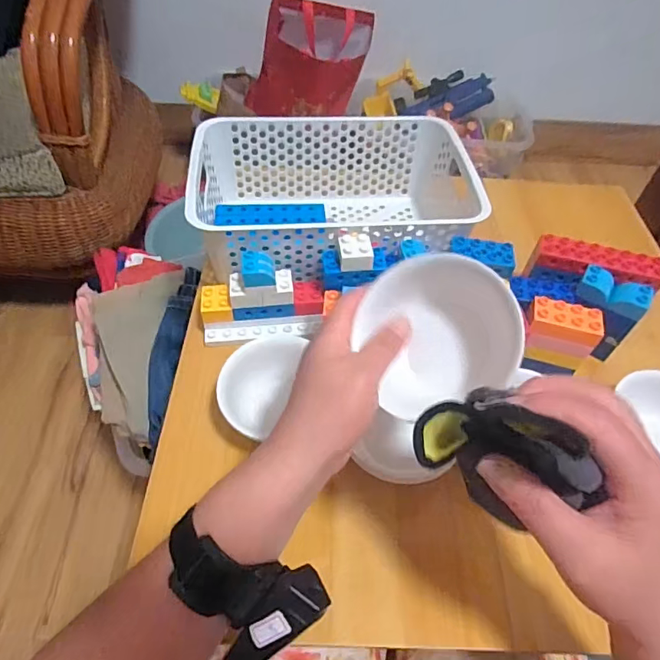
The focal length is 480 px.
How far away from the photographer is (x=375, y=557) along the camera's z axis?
391 millimetres

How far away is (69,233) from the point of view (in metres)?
0.93

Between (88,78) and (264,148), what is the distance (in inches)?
22.98

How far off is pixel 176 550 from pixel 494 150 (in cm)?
139.3

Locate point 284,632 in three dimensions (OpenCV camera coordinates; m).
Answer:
(-0.027, 0.176, 0.282)

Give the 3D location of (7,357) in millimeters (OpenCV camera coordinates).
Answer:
(-721, 62, 1082)

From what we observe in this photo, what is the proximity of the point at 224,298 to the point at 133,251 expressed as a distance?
1.515 ft

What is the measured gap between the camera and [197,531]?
289 millimetres

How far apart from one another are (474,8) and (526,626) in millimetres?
1736

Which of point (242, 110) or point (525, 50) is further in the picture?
point (525, 50)

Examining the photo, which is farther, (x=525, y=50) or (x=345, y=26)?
(x=525, y=50)

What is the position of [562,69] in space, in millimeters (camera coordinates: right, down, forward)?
(737, -826, 1538)

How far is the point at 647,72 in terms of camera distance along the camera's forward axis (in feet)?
4.71

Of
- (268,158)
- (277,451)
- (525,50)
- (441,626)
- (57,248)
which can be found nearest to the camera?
(277,451)

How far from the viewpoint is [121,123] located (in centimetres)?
108.9

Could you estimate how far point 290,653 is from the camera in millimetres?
426

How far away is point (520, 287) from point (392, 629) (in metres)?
0.33

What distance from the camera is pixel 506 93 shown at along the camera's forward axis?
1639mm

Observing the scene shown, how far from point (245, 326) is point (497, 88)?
5.053 feet

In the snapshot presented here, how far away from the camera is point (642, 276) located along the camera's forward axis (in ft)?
1.65

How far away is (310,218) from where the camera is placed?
1.841 feet

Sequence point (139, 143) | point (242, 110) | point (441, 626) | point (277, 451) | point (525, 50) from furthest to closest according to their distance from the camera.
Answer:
point (525, 50) → point (242, 110) → point (139, 143) → point (441, 626) → point (277, 451)

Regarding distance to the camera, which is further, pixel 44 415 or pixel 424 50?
pixel 424 50
